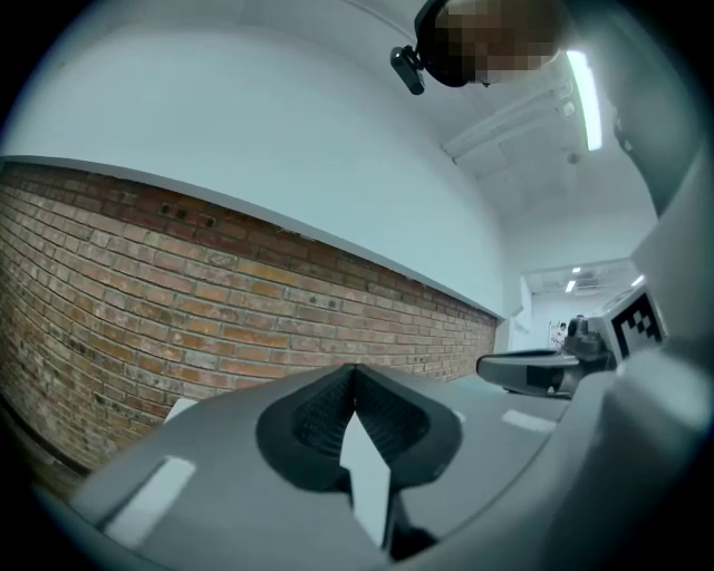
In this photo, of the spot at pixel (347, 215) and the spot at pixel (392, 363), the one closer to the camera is the spot at pixel (347, 215).
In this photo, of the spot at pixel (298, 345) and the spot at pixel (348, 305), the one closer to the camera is the spot at pixel (298, 345).
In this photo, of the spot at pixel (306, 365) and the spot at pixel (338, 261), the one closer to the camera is the spot at pixel (306, 365).
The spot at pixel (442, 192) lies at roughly 103.2 cm from the camera.
